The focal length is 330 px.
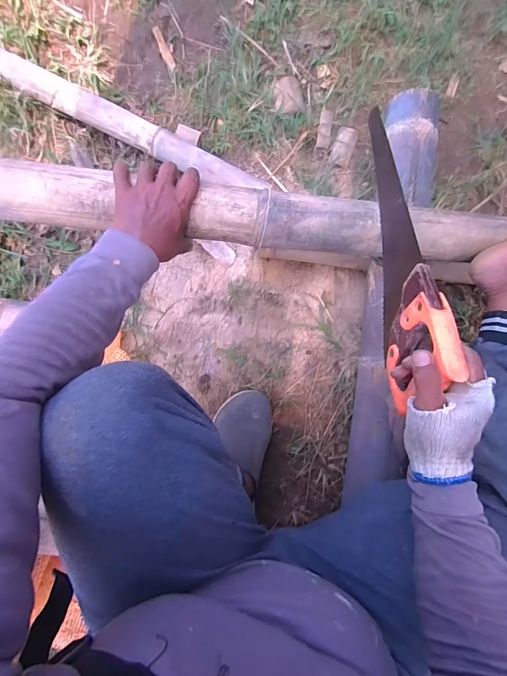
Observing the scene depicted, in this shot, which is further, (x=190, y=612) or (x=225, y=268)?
(x=225, y=268)

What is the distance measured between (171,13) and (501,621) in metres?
1.254

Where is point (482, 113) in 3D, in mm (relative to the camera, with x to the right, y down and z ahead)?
(561, -550, 820)

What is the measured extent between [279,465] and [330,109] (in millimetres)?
839

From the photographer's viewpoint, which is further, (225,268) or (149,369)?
(225,268)

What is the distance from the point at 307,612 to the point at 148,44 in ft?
3.713

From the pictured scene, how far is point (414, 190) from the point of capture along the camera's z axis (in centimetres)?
58.4

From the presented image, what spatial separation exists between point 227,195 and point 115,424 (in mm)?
344

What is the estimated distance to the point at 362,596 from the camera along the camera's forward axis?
0.410 metres

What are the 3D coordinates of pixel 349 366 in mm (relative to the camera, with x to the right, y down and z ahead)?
(189, 56, 662)

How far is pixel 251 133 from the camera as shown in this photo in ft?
2.638

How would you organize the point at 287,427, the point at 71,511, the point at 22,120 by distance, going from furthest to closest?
the point at 22,120
the point at 287,427
the point at 71,511

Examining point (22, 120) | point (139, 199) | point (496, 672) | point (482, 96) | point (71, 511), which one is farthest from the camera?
point (482, 96)

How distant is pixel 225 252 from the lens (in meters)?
0.714

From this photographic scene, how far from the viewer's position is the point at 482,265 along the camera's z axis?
1.695ft

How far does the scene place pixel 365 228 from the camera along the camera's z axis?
49.1 cm

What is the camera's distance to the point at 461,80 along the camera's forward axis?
2.761 feet

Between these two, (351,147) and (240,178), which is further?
(351,147)

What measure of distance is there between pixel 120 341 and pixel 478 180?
0.878 metres

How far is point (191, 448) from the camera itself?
295mm

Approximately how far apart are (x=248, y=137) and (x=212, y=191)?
447mm

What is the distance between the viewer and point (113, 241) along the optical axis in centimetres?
37.4

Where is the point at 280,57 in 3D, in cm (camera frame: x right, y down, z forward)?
(6.6, -70.2, 83.6)
